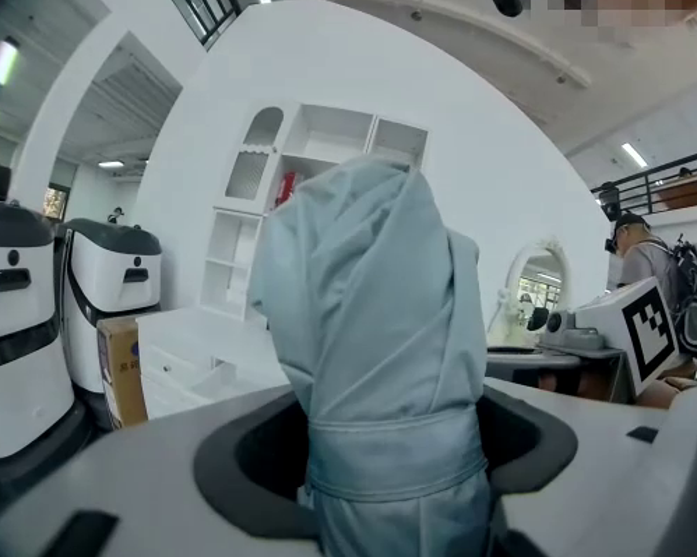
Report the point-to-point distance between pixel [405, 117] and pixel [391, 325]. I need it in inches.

Estimated: 60.3 in.

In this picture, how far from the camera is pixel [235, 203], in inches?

37.8 in or so.

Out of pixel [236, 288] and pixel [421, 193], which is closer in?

It's pixel [421, 193].

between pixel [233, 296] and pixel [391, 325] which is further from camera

Pixel [233, 296] is more distant.

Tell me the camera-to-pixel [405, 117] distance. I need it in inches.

Close to 44.6 in.

